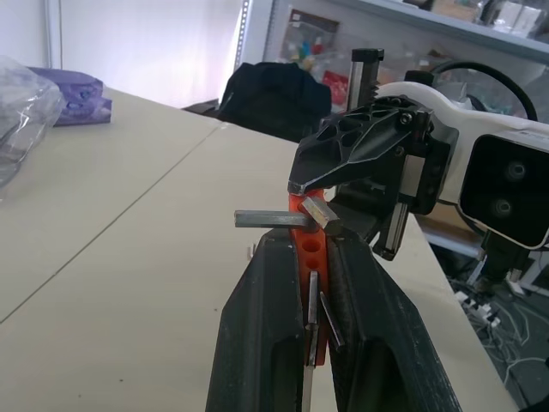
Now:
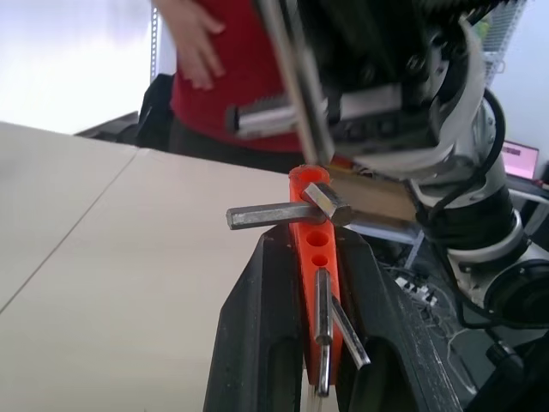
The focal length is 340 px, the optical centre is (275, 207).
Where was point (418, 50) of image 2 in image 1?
moved
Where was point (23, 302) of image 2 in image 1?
[126, 219]
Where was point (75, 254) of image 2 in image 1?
[166, 193]
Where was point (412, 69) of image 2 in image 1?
moved
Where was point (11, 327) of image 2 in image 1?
[118, 233]
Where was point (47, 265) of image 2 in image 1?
[144, 197]
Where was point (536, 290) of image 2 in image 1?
out of view
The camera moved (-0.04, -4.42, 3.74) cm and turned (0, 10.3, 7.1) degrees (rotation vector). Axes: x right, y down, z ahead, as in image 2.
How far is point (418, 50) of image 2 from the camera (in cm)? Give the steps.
Same point in image 1: it moved, so can't triangulate
Estimated depth ≈ 9.7 cm
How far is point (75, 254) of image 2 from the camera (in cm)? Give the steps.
Same point in image 1: (166, 193)
Lens distortion: small
With the camera's turn undone = (166, 193) rotated by (0, -10.3, -7.1) degrees = (93, 211)
Parallax in y = 211 - 254 = -43 px
Pixels from centre = 211 - 207 = 4 px
Depth = (focal length × move down - pixels from centre × move ahead) / parallax = (340 × (-4.42) - 4 × 3.74) / (-43) = (-1502.8 - 14.96) / (-43) = -1517.76 / (-43) = 35.3 cm
